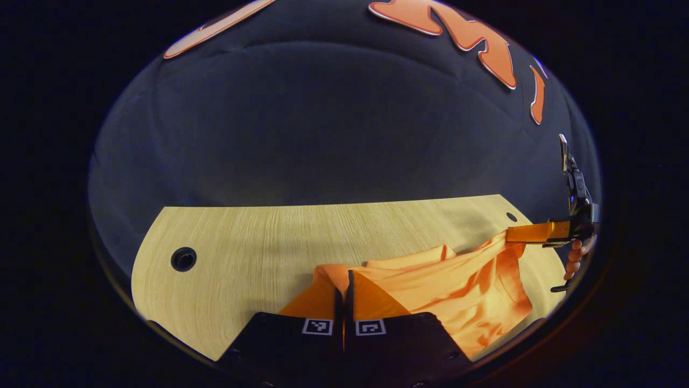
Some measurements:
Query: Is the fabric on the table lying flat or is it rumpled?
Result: The fabric is rumpled, with creases and folds in it.
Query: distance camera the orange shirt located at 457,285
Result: around 17.6cm
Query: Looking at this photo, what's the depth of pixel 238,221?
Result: around 25.4cm
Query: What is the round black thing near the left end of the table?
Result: It looks like a round black cable hole set into the tabletop.
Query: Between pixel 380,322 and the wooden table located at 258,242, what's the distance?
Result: around 22.1cm
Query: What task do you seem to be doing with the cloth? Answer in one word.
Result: Folding
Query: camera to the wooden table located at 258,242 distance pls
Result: around 22.8cm
